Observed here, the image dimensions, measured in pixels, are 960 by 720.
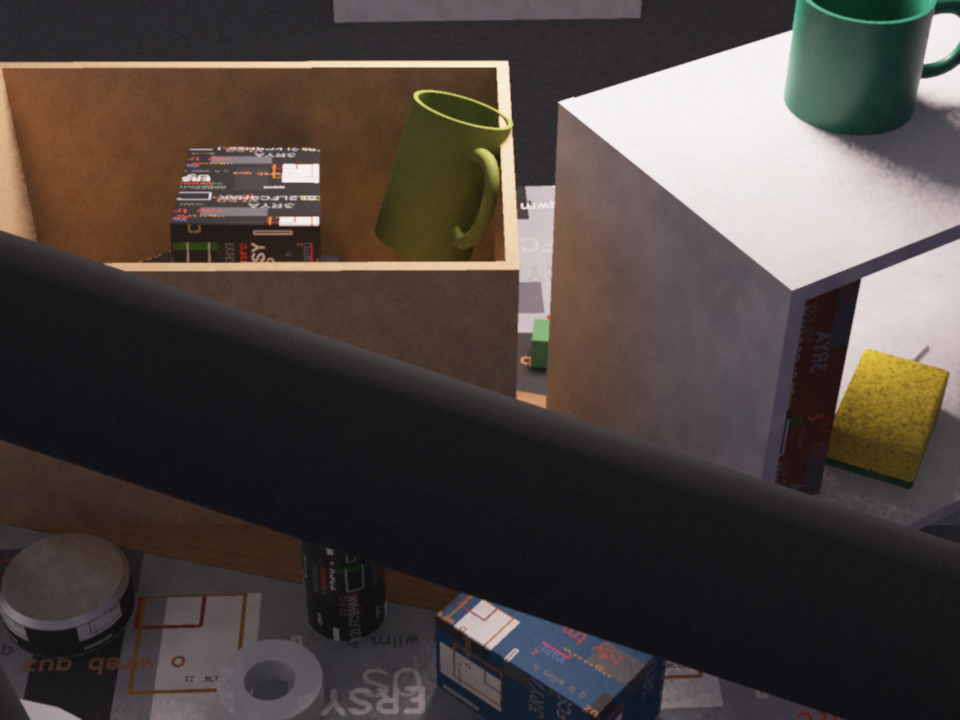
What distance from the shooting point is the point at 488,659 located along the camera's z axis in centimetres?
95.3

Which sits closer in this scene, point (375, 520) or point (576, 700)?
point (375, 520)

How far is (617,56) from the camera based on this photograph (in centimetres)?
322.6

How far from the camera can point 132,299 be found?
549mm

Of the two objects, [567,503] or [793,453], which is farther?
[793,453]

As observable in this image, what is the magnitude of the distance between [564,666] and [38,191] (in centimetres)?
58.5

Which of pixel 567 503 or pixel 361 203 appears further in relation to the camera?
pixel 361 203

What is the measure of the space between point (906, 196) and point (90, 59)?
252.8 centimetres

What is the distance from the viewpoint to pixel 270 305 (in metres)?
0.998

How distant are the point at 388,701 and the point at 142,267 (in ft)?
1.019

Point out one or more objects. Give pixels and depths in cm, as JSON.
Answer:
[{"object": "box", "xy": [540, 667], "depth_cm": 93.7}]

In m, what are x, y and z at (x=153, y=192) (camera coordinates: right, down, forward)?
(-0.254, -0.130, 1.243)

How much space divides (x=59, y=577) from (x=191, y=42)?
2383 mm

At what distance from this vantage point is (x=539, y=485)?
53.4 cm

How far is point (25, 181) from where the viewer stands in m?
1.235

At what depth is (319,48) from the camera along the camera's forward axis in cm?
324.5

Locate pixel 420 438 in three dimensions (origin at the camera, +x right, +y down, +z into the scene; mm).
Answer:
(-20, 26, 536)

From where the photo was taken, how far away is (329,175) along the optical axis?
4.052 feet
